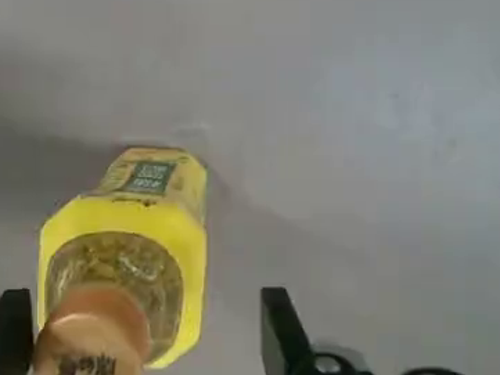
tool tip to the slim yellow plastic bottle @ (130, 258), in tool frame
Reply in plain English. To get to the slim yellow plastic bottle @ (130, 258): 0.3 inches to the left, 0.4 inches up and 0.4 inches forward.
